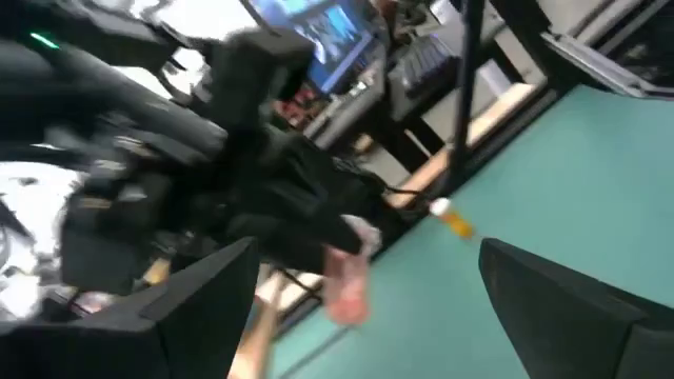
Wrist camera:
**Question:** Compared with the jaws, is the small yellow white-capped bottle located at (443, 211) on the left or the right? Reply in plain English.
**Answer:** The side of the gripper that the small yellow white-capped bottle located at (443, 211) is on is the right.

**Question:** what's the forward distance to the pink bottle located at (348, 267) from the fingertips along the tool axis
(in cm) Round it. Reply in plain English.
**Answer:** The pink bottle located at (348, 267) lies ahead of the gripper tips, along the gripper axis, by 7cm.

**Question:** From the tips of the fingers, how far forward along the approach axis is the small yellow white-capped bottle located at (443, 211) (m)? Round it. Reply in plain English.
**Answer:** The gripper's remaining advance to be level with the small yellow white-capped bottle located at (443, 211) is 0.33m.

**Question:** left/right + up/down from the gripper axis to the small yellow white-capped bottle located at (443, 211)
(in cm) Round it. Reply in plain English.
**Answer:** To line the gripper up with the small yellow white-capped bottle located at (443, 211) in its own frame, it should move 13cm right and 13cm down.

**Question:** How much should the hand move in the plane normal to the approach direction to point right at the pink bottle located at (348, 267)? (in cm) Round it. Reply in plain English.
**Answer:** Aligning the claw with the pink bottle located at (348, 267) in the tool frame takes 1cm left and 5cm down.

